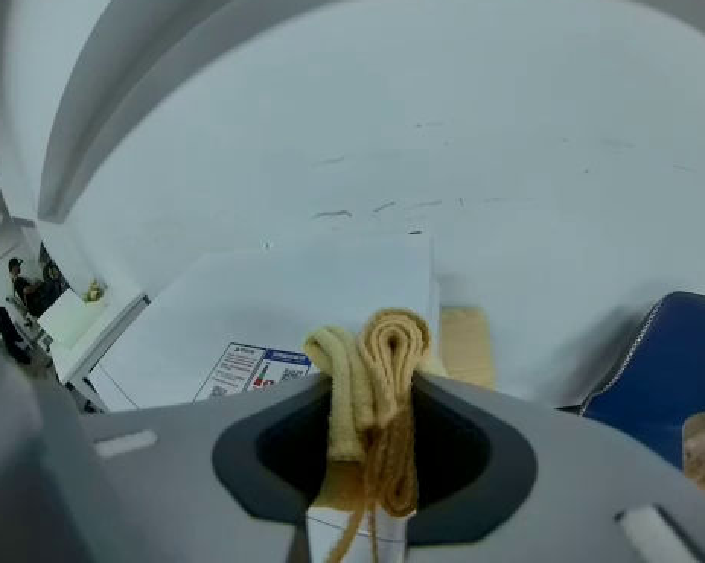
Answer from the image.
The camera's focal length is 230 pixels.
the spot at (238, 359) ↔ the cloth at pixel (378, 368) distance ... 0.146 m
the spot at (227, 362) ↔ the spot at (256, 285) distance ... 0.119 m
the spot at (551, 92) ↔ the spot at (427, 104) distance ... 0.199 m
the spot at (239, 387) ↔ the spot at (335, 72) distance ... 0.428 m
